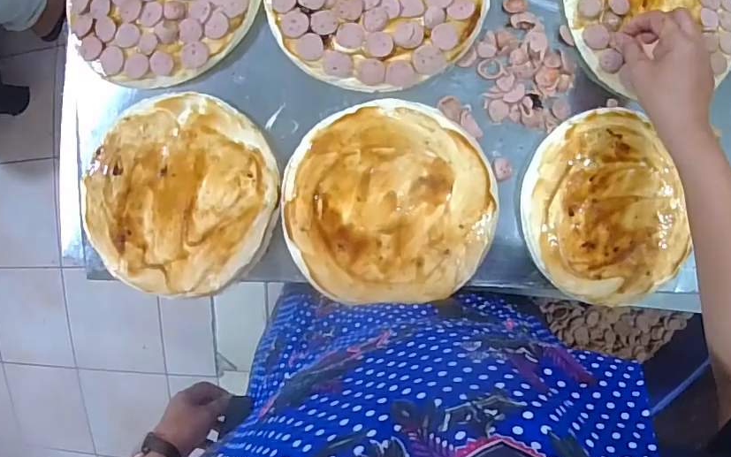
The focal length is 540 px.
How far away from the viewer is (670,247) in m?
0.493

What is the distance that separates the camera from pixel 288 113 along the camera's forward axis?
0.505m

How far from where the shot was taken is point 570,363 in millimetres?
264

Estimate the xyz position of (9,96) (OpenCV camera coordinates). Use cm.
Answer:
(-97.4, -39.3, 122.1)

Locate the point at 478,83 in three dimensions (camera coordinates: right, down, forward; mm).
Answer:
(103, -139, 494)

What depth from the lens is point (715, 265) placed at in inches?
13.80

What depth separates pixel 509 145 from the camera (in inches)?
19.88

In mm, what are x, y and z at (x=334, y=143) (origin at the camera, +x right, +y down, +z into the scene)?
(-29, -78, 496)

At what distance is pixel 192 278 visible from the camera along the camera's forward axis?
20.01 inches

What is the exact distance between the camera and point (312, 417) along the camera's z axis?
0.241 meters

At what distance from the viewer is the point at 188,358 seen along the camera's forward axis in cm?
136.8

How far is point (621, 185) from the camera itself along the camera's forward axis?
490mm
